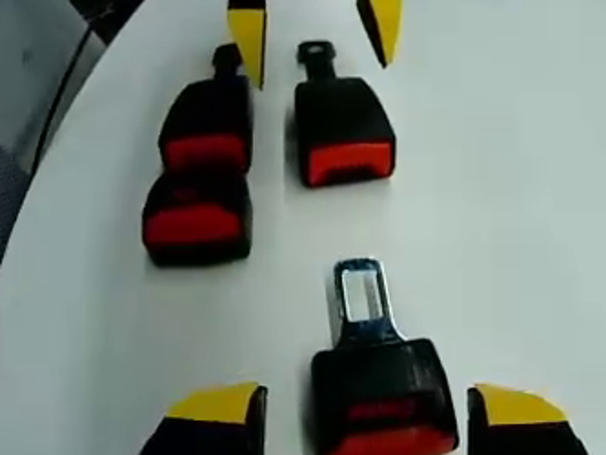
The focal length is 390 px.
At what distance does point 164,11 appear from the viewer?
0.39 m

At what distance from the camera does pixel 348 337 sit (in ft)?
0.48

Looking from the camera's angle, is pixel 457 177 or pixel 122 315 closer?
pixel 122 315

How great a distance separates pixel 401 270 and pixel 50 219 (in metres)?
0.22

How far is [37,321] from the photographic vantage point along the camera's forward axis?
178 millimetres

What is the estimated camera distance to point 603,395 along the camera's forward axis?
0.433ft

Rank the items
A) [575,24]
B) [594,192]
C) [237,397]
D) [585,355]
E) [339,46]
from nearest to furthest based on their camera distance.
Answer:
[237,397] → [585,355] → [594,192] → [339,46] → [575,24]

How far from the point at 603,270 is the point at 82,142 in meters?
0.36

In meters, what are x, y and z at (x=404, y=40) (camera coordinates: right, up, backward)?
(0.087, 0.166, -0.306)

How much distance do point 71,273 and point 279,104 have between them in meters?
0.18

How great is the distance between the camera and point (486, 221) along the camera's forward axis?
0.20 meters

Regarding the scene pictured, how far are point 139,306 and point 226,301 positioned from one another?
4.7cm

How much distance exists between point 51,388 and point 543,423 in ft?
0.69

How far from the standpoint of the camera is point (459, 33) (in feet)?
1.03

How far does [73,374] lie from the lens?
6.38 inches

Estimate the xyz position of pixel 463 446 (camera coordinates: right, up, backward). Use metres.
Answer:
(0.063, -0.094, -0.133)

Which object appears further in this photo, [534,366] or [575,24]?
[575,24]

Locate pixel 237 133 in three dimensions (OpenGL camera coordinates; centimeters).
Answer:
(-3.6, 5.0, -20.2)

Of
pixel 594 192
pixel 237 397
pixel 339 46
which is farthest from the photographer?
pixel 339 46

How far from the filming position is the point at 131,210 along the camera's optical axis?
8.55 inches

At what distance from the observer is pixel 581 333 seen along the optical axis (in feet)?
0.50

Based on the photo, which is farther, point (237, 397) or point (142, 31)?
point (142, 31)

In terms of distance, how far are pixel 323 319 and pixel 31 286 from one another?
0.575 ft
